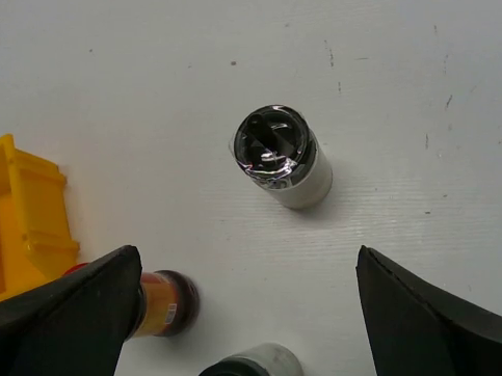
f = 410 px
Checking the yellow bin against the silver-lidded jar near 278,152, the one with less depth is the silver-lidded jar.
The 3D distance between the silver-lidded jar near 278,152 and the yellow bin near 5,244 comes to 399mm.
Edge to edge, the silver-lidded jar near 278,152 spans 57mm.
